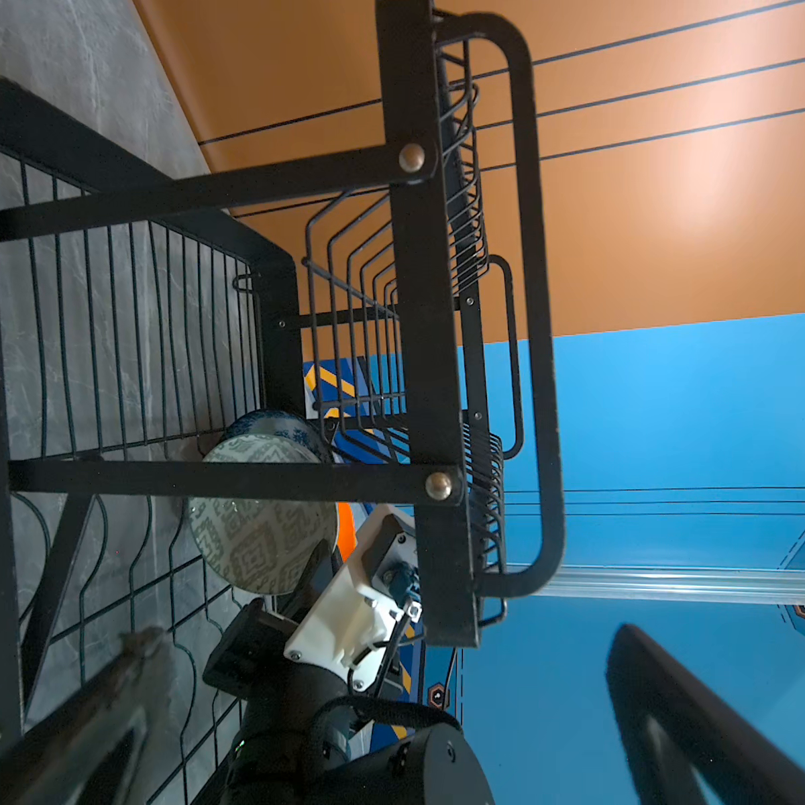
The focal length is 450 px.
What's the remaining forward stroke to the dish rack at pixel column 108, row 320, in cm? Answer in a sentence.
Depth-wise, along the approach, the dish rack lies in front of the fingers by 24.0 cm.
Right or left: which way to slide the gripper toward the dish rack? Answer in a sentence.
The dish rack lies to the gripper's left.
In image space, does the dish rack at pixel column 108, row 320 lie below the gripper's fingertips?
No.
